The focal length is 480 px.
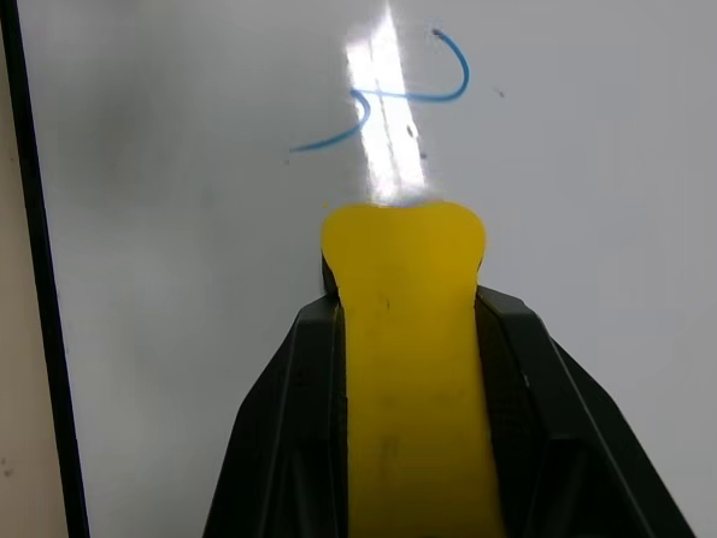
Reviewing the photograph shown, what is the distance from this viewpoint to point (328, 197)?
123 millimetres

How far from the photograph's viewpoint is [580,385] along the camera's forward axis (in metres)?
0.07

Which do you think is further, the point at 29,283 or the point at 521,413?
the point at 29,283

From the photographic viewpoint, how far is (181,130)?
0.12 m

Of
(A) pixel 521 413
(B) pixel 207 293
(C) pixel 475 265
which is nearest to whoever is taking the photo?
(A) pixel 521 413

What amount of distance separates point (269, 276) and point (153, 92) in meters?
0.06

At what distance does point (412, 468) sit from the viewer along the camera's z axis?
0.247 feet

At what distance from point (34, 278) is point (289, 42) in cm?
9.0

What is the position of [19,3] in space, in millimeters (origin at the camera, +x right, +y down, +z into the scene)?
(-90, -71, 124)

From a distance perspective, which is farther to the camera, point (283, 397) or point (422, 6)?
point (422, 6)

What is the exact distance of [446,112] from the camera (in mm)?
127

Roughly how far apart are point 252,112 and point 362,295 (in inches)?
2.54

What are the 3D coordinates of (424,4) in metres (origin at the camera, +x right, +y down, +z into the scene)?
(0.018, -0.073, 0.129)

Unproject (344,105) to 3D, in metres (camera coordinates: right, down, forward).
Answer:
(-0.004, -0.044, 0.126)

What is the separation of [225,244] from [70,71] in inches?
2.46

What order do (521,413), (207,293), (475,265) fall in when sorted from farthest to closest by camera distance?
(207,293) > (475,265) > (521,413)

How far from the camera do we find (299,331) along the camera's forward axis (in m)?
0.08

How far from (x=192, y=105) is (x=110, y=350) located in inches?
2.59

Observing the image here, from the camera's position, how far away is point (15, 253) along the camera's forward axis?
0.391 feet

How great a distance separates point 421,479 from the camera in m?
0.07

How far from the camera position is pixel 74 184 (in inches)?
4.74

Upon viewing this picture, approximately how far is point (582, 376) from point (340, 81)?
0.10 m

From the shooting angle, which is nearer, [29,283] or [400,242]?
[400,242]
